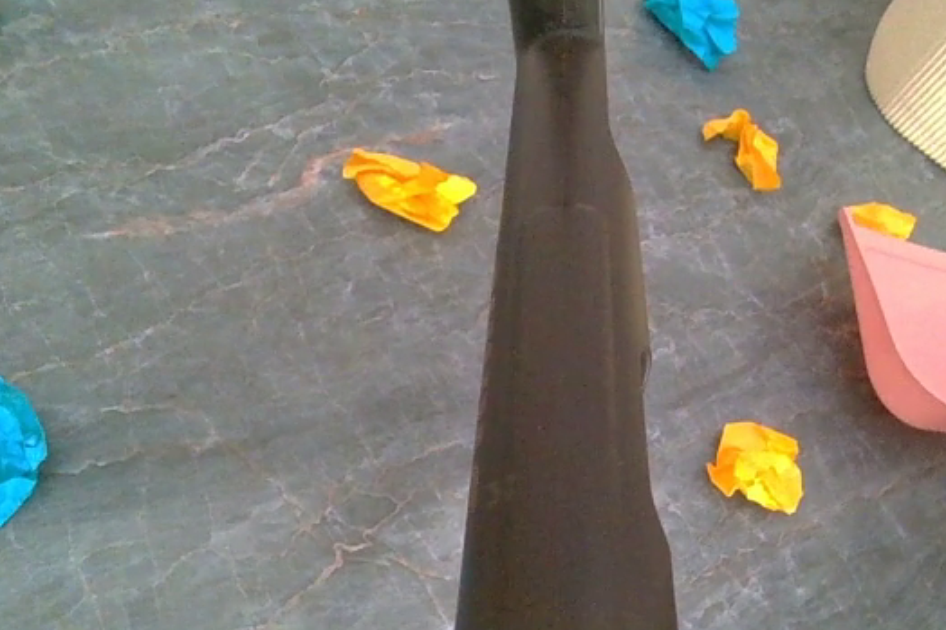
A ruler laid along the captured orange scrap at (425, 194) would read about 2.2 in.
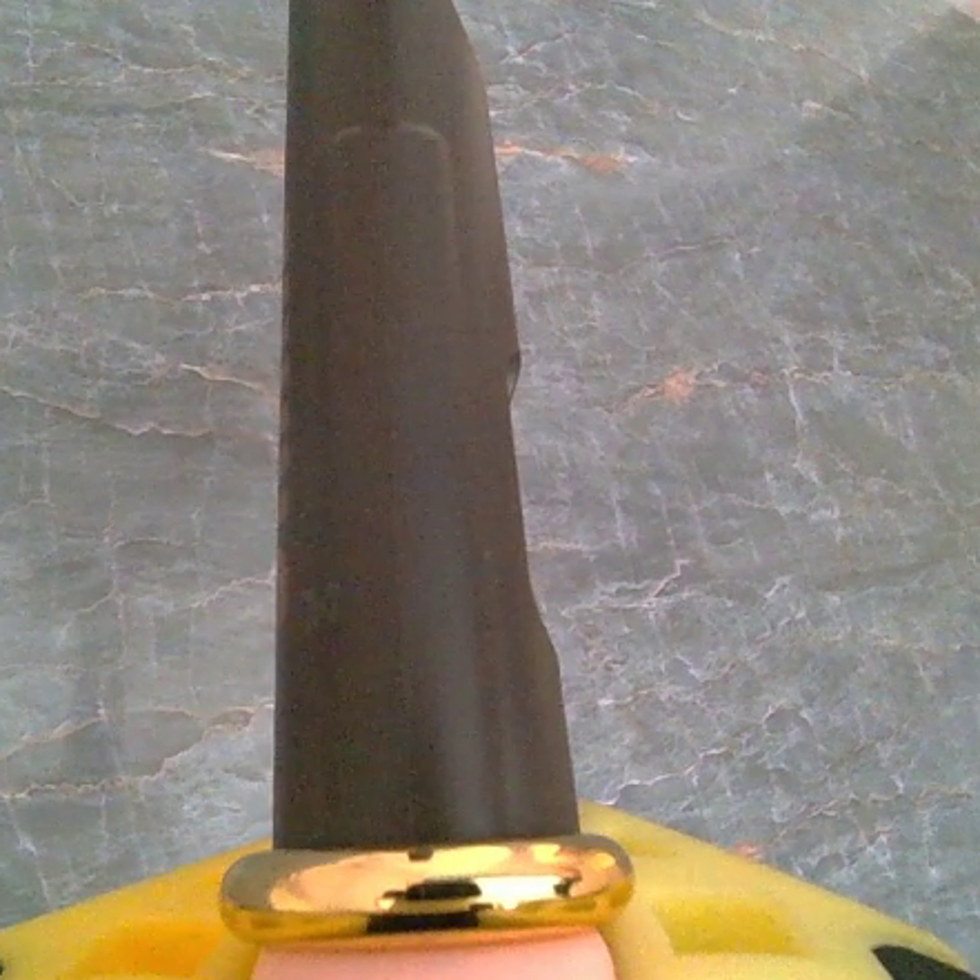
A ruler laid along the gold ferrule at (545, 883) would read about 1.1 in.
